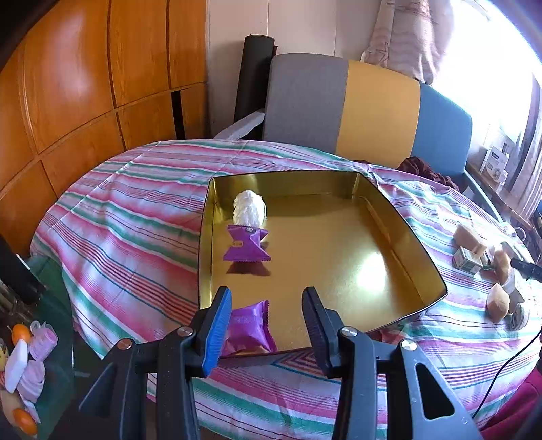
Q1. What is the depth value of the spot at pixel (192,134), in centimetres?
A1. 113.2 cm

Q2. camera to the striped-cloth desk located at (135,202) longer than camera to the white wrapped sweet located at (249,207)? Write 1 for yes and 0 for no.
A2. 1

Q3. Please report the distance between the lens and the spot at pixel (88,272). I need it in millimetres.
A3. 239 mm

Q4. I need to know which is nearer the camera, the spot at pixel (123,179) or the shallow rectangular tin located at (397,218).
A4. The shallow rectangular tin located at (397,218)

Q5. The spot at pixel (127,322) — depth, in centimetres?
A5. 20.1 cm

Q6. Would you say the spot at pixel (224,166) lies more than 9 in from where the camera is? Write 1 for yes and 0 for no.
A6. 1

